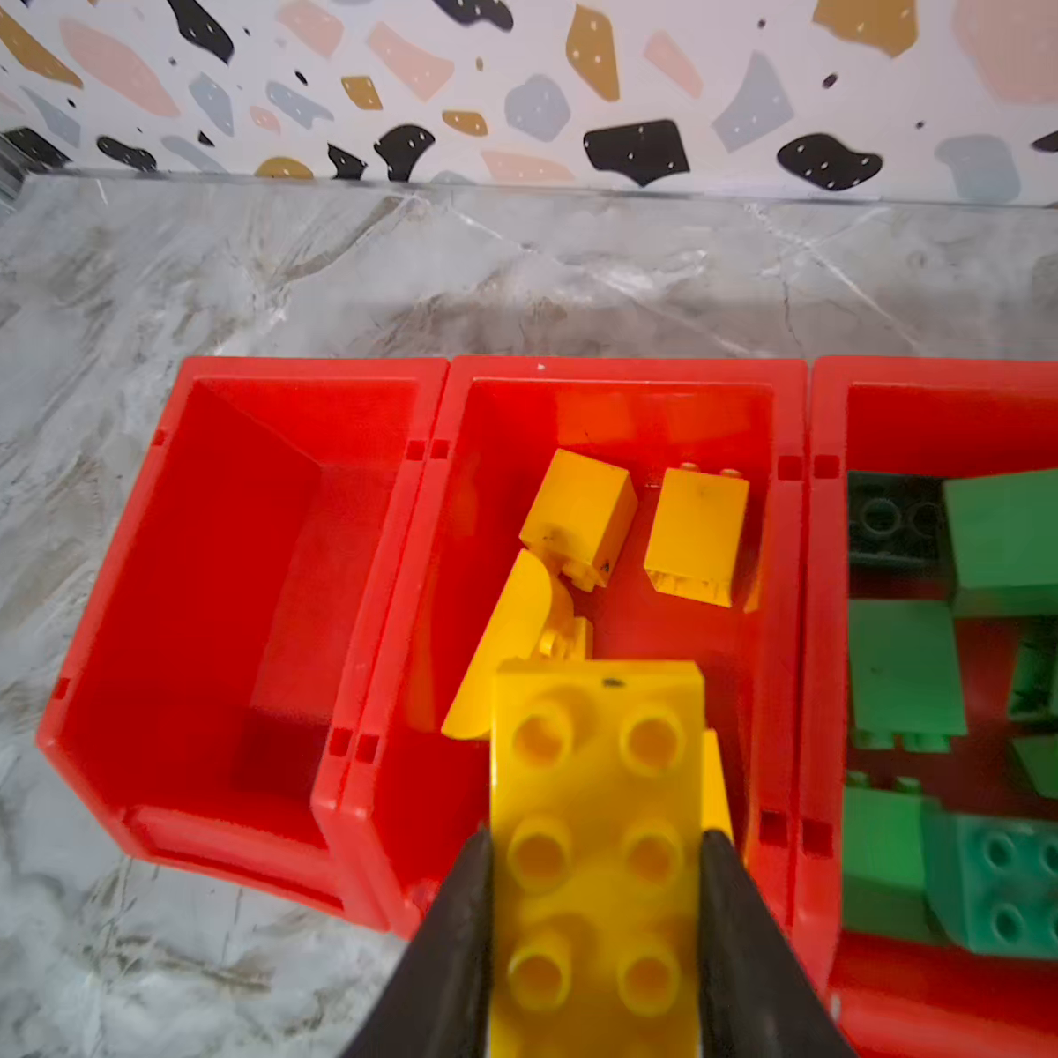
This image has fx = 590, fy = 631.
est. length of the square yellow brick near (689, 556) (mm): 45
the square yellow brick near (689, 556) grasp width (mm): 32
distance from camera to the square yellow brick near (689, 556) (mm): 213
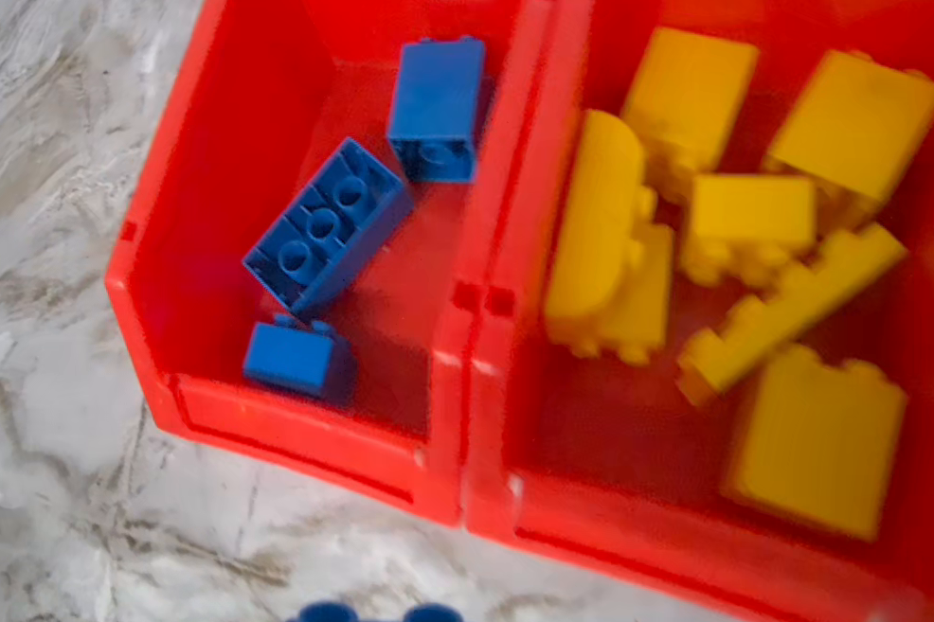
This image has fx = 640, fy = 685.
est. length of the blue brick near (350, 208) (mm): 64
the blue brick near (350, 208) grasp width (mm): 37
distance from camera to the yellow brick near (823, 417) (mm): 172
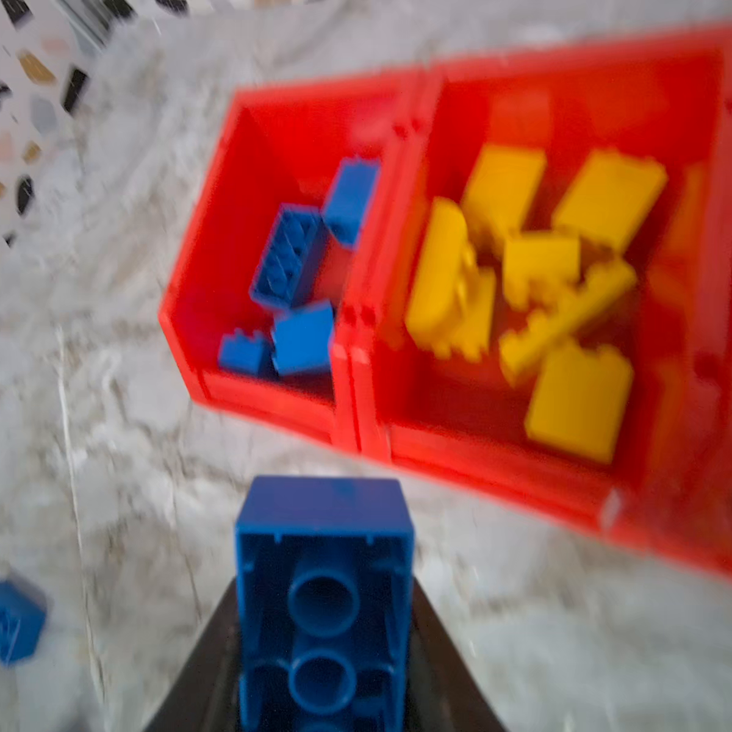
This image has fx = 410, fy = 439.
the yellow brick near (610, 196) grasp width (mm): 35
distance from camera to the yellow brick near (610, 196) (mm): 190
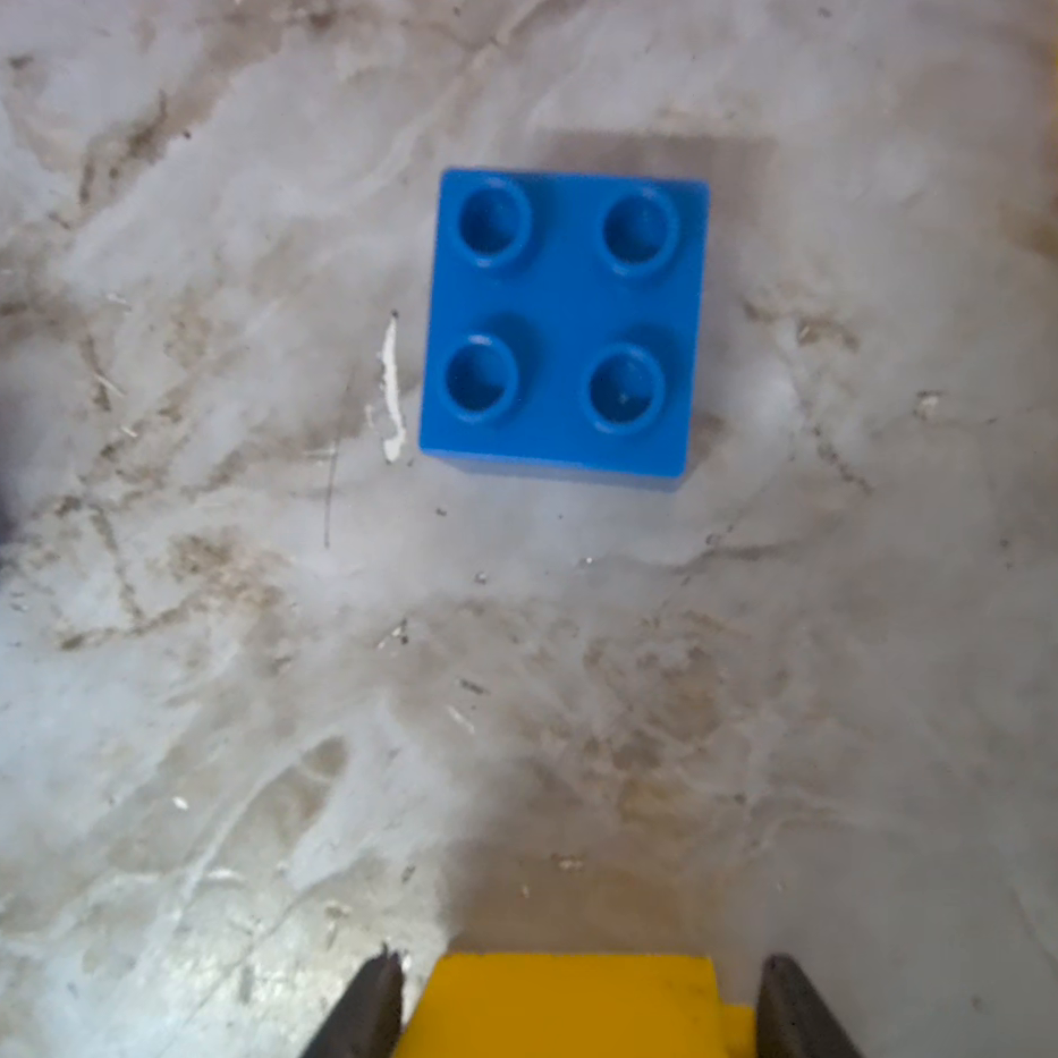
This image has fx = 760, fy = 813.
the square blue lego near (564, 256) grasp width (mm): 31
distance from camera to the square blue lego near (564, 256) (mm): 86
